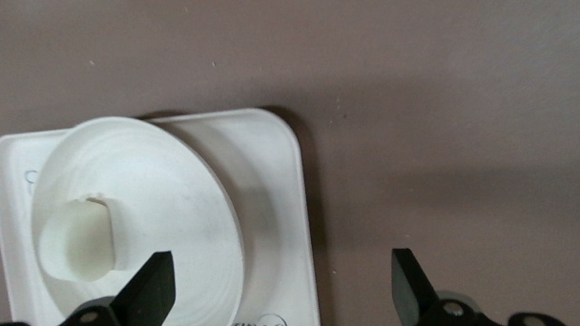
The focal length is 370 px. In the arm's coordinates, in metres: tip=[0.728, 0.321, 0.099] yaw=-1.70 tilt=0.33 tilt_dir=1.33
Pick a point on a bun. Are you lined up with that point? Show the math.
Bun: pixel (80, 241)
Spot straight below the gripper: (335, 197)
Gap right in the image ≈ -0.173 m
Gap up in the image ≈ -0.032 m
Image right, in the arm's axes = (cos(yaw), sin(yaw)) = (cos(-1.70), sin(-1.70)) = (-0.129, -0.992)
Image up, in the arm's axes = (-sin(yaw), cos(yaw)) = (0.992, -0.129)
Move = gap right × image right + gap up × image up = -0.173 × (-0.129, -0.992) + (-0.032) × (0.992, -0.129) = (-0.009, 0.176) m
Goal = tip + move = (0.728, 0.321) + (-0.009, 0.176) = (0.719, 0.497) m
Distance to move = √((-0.009)² + 0.176²) = 0.176 m
Lined up (within 0.02 m)? 0.176 ≥ 0.02, so no
